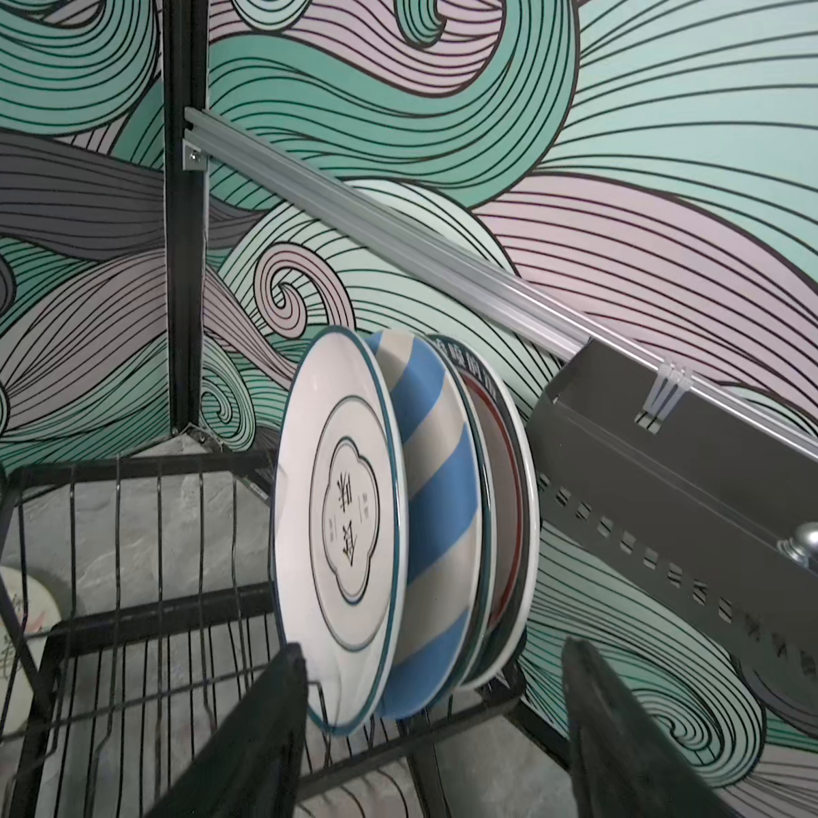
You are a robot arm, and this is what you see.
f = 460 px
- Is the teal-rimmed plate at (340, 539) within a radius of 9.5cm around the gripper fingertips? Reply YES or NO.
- NO
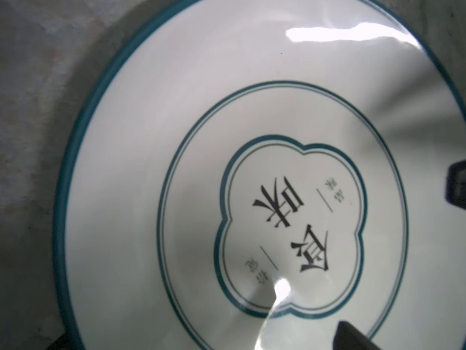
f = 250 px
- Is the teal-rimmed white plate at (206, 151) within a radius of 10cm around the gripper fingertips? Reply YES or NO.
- YES
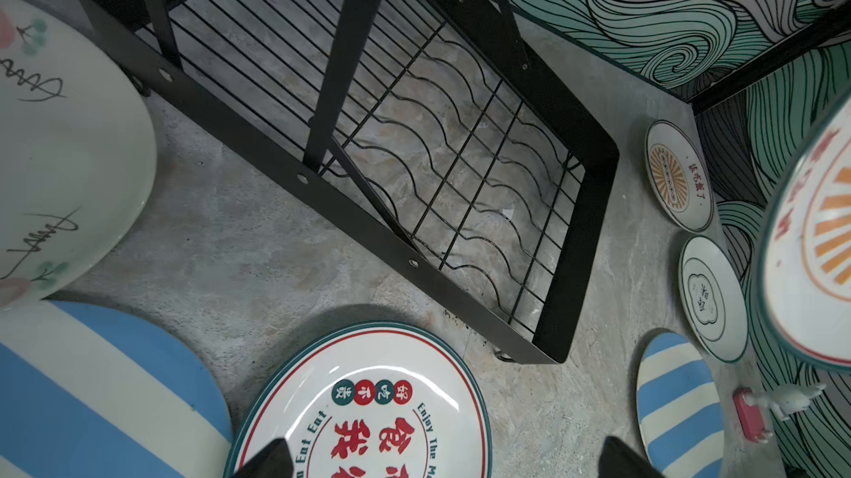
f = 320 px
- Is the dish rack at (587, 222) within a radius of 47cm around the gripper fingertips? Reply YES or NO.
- YES
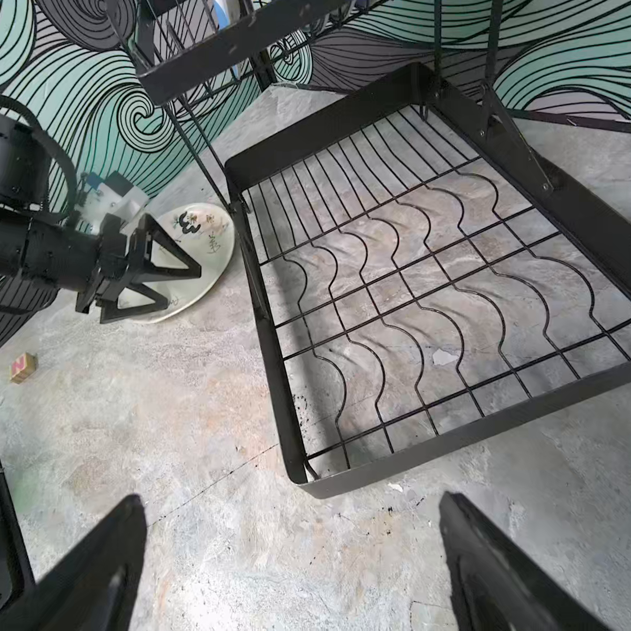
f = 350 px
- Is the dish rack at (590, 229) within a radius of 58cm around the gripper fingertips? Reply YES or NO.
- YES
